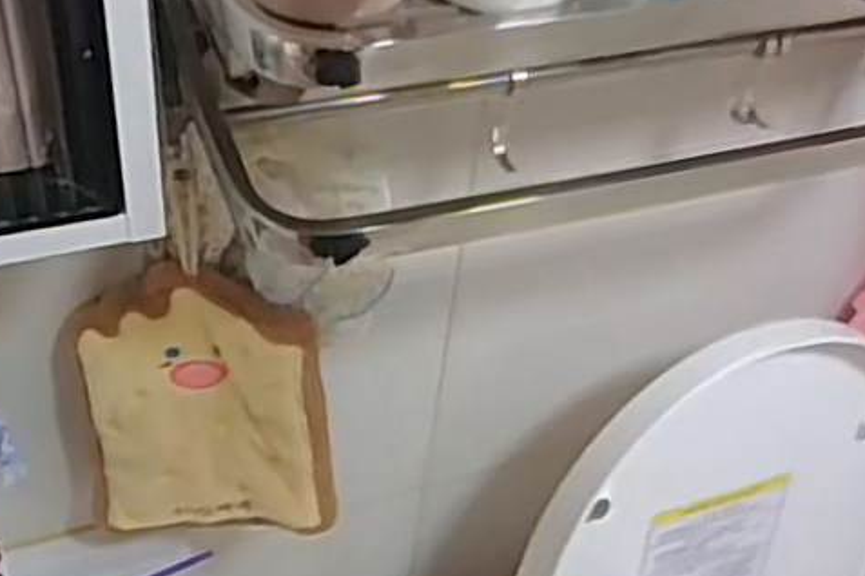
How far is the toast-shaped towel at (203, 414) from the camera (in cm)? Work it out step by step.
Endpoints: (171, 260), (171, 531)
True span ≈ 15.7 cm
Span in pixels = 531 - 260 = 271 px
Focal length ≈ 1160 px
Depth = focal length * true span / span in pixels = 1160 * 15.7 / 271 = 67.2 cm
